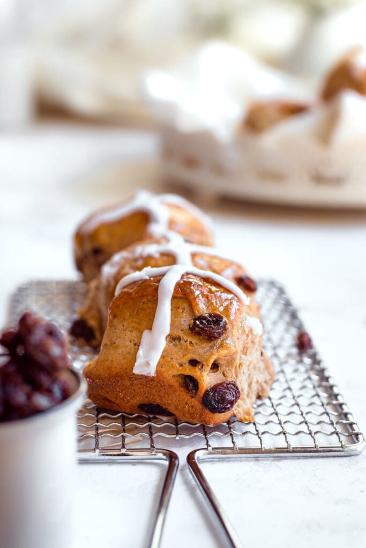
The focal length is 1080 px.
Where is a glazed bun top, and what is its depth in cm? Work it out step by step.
Location: (136, 228)
Edge pixels: (74, 245), (200, 210)
Size in pixels = √((200 − 74)² + (245 − 210)²) = 131 px
Actual size ≈ 6.0 cm
Distance = focal length × actual size ÷ size in pixels = 1080 × 6.0 ÷ 131 = 49.5 cm
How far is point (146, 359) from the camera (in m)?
0.367
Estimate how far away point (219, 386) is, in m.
0.363
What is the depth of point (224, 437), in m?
0.367
